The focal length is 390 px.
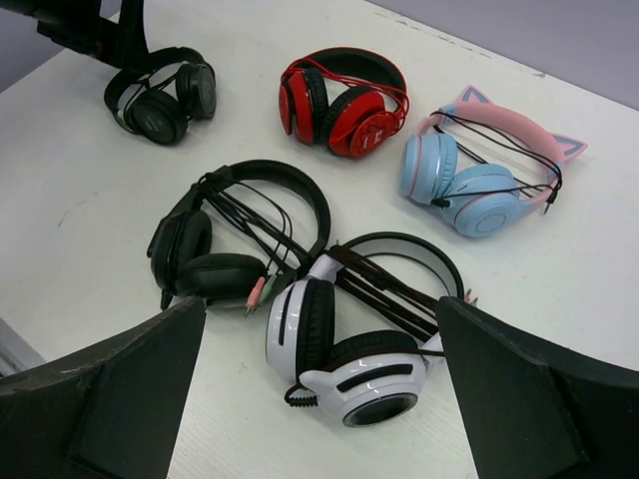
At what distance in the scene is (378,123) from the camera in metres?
0.46

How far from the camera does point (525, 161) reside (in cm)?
50.3

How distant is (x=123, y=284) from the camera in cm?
44.1

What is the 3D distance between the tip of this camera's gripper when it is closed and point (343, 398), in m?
0.19

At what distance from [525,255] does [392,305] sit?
170mm

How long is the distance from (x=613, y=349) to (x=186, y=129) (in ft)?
1.83

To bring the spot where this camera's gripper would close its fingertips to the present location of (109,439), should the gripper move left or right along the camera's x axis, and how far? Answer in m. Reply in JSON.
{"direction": "left", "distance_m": 0.044}

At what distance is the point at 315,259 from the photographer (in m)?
0.42

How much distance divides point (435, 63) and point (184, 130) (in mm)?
383

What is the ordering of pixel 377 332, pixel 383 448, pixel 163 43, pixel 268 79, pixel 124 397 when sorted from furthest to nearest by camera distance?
pixel 163 43, pixel 268 79, pixel 383 448, pixel 377 332, pixel 124 397

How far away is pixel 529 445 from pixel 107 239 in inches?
19.38

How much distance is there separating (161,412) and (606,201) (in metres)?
0.55

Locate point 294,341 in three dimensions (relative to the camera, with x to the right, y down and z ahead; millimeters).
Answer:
(-24, 80, 315)

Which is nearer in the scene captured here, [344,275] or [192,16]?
[344,275]

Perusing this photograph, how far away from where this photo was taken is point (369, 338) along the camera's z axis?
317mm

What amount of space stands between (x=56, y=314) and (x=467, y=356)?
1.510ft

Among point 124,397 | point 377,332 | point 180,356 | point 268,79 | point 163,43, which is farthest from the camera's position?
point 163,43

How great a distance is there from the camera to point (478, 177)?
404 millimetres

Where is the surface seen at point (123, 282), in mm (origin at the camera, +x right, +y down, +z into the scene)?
(-228, 46, 443)

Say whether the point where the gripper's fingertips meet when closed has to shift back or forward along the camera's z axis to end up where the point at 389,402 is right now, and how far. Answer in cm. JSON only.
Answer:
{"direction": "forward", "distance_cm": 16.3}

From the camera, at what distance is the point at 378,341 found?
31.6 cm

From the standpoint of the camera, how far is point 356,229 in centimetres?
46.7

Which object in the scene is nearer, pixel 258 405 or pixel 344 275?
pixel 258 405

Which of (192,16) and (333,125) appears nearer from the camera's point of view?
(333,125)

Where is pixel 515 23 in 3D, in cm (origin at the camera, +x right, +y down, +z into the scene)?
(27.3, -31.3, 55.4)

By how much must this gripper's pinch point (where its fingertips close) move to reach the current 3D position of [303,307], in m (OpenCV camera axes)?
(-0.016, 0.031, 0.175)

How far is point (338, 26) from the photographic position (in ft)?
2.09
